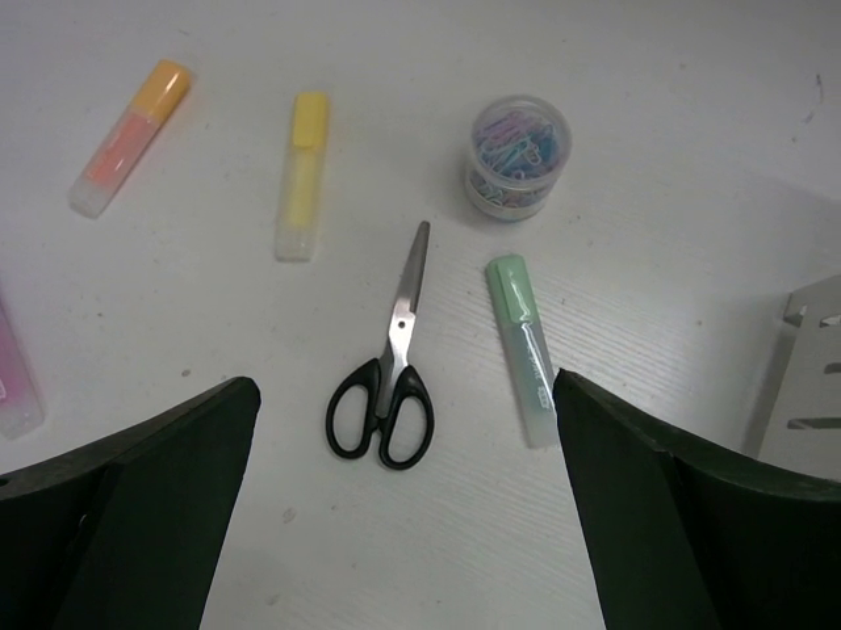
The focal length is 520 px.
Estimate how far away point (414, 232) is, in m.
0.34
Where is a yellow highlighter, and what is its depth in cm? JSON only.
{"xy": [296, 232], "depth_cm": 33.4}
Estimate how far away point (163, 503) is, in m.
0.10
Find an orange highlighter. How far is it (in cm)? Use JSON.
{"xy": [164, 88], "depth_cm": 34.8}
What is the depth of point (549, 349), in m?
0.32
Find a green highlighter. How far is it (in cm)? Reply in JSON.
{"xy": [513, 295], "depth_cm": 31.4}
